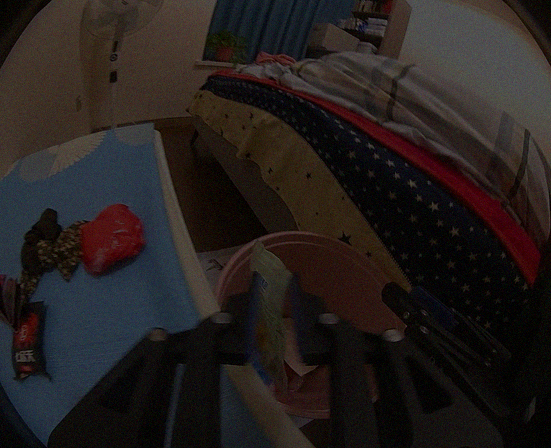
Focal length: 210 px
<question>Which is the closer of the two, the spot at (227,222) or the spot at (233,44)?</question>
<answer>the spot at (227,222)</answer>
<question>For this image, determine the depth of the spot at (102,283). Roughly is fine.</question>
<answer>about 139 mm</answer>
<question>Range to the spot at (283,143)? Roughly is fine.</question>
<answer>about 404 mm</answer>
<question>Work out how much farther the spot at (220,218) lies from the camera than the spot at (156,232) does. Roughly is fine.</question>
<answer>about 531 mm</answer>
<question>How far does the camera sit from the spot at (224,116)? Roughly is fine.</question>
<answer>about 635 mm</answer>
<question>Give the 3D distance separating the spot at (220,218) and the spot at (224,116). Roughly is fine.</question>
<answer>about 353 mm</answer>
